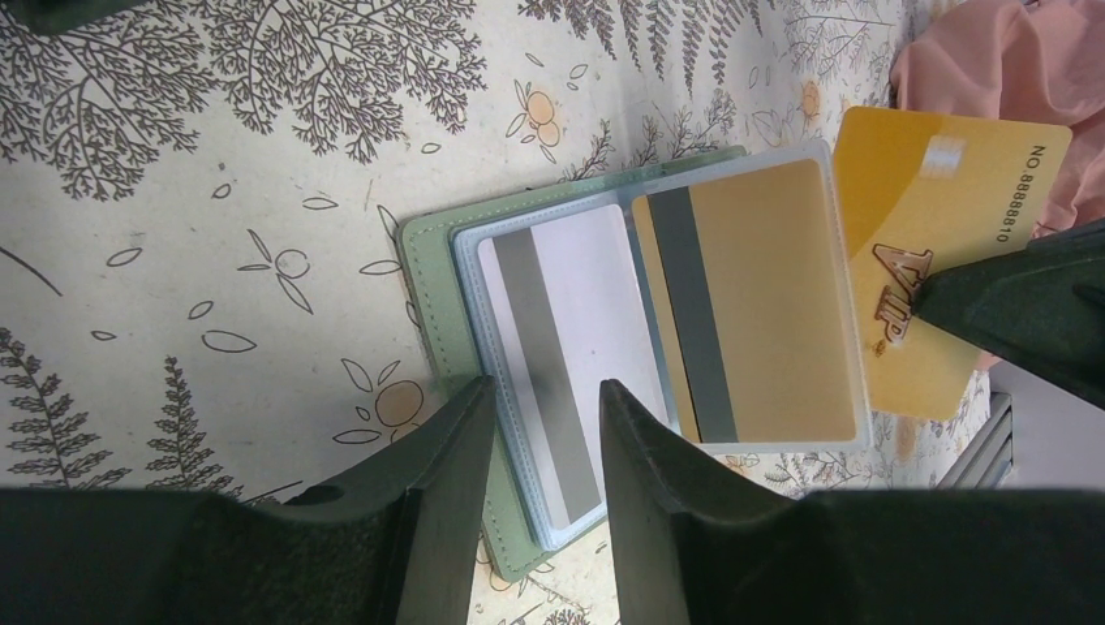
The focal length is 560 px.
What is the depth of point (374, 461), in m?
0.090
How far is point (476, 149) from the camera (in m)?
0.152
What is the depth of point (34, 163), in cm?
9.4
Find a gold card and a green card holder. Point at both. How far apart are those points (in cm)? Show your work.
Gold card: pixel (945, 176), depth ~ 14.3 cm
Green card holder: pixel (428, 233), depth ~ 14.2 cm
Gap in the image plane ~ 13.4 cm
Depth gap = 14.3 - 14.2 = 0.1 cm
Total distance = sqrt(gap in the image plane**2 + depth gap**2) = sqrt(13.4**2 + 0.1**2) = 13.4 cm
